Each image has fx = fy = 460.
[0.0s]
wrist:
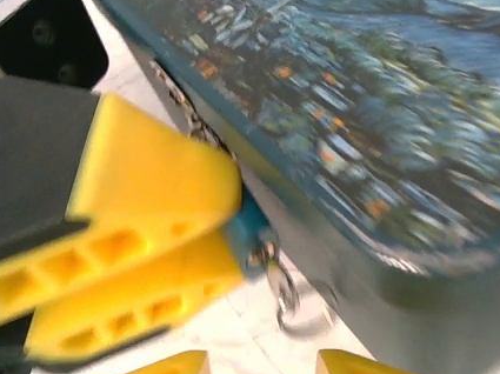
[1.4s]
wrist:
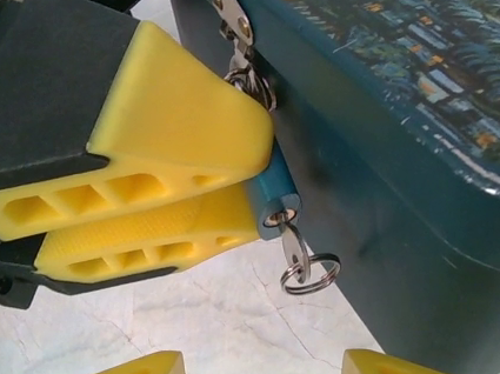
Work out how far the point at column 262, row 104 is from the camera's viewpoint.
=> Roughly 120 mm from the viewpoint.
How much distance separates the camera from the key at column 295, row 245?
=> The depth is 111 mm.
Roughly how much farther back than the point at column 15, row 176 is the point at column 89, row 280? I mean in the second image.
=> Close to 41 mm.
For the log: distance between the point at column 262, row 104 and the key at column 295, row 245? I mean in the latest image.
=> Estimated: 37 mm.
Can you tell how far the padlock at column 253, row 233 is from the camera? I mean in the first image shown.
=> It's roughly 107 mm from the lens.
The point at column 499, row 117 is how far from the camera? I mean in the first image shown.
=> Its depth is about 82 mm.
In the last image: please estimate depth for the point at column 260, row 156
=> It's about 104 mm away.
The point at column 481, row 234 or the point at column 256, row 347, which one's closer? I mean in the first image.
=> I'd say the point at column 481, row 234.
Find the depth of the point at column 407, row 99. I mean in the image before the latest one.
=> Close to 88 mm.
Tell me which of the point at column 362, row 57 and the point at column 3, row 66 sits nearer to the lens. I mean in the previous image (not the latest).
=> The point at column 362, row 57 is in front.
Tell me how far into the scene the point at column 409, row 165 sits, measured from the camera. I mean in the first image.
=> Depth: 82 mm.
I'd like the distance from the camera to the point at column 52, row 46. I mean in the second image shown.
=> Close to 103 mm.
